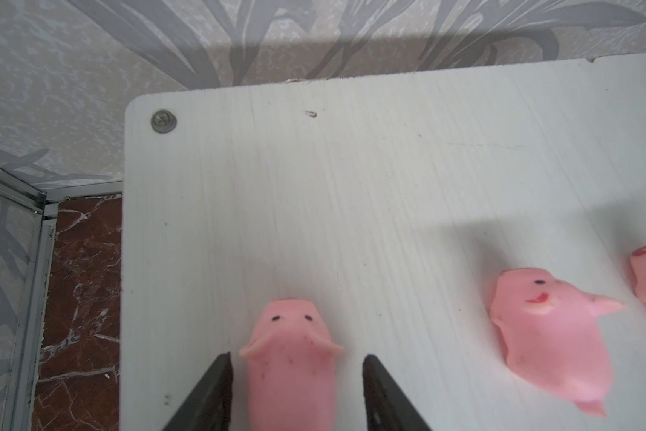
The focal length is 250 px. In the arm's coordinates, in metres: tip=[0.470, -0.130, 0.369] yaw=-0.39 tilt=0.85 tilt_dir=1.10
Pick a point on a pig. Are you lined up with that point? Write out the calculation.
Pig: at (291, 377)
Where the gripper would land if lowered straight down: (298, 372)
Gap right in the image ≈ -0.004 m
Gap up in the image ≈ 0.001 m
Image right, in the arm's axes = (cos(yaw), sin(yaw)) = (cos(-0.39), sin(-0.39)) = (0.925, -0.380)
Image up, in the arm's axes = (-sin(yaw), cos(yaw)) = (0.380, 0.925)
Move = gap right × image right + gap up × image up = -0.004 × (0.925, -0.380) + 0.001 × (0.380, 0.925) = (-0.003, 0.002) m
New position = tip + move = (0.470, -0.130) + (-0.003, 0.002) = (0.467, -0.128) m
Distance to move = √((-0.003)² + 0.002²) = 0.004 m
Lined up (within 0.02 m)? 0.004 < 0.02, so yes
